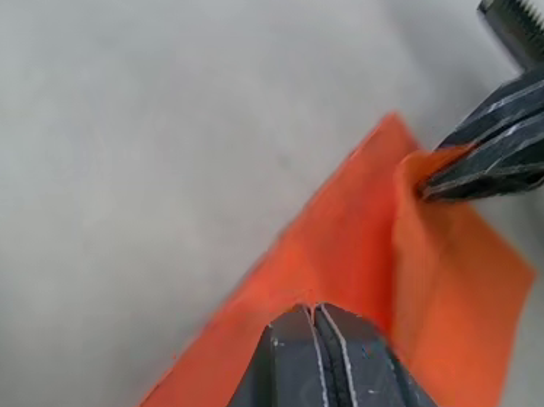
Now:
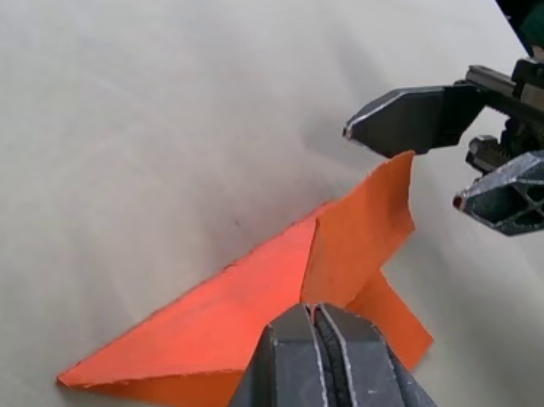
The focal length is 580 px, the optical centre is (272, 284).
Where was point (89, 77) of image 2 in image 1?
[50, 4]
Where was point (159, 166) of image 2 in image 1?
[166, 122]
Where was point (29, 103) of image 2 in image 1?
out of view
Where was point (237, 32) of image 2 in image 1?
out of view
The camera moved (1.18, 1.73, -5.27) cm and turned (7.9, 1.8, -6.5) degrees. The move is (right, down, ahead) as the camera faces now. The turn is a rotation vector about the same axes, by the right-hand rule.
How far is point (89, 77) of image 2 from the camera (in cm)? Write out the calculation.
Same point in image 1: (50, 4)
Lens distortion: small
With the camera's turn undone = (50, 4) rotated by (-7.9, -1.8, 6.5) degrees = (70, 72)
Shift in x = 70 − 89 = -19 px
Pixels from centre = 70 − 272 = -202 px
Depth = (focal length × move right − pixels from centre × move ahead) ÷ shift = (580 × 1.18 − (-202) × (-5.27)) ÷ (-19) = (684.4 − 1064.54) ÷ (-19) = -380.14 ÷ (-19) = 20.0 cm
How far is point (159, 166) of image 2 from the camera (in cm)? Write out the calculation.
Same point in image 1: (166, 122)
Lens distortion: small
With the camera's turn undone = (166, 122) rotated by (-7.9, -1.8, 6.5) degrees = (165, 193)
Shift in y = 193 − 166 = 27 px
Pixels from centre = 193 − 284 = -91 px
Depth = (focal length × move down − pixels from centre × move ahead) ÷ shift = (580 × 1.73 − (-91) × (-5.27)) ÷ 27 = (1003.4 − 479.57) ÷ 27 = 523.83 ÷ 27 = 19.4 cm
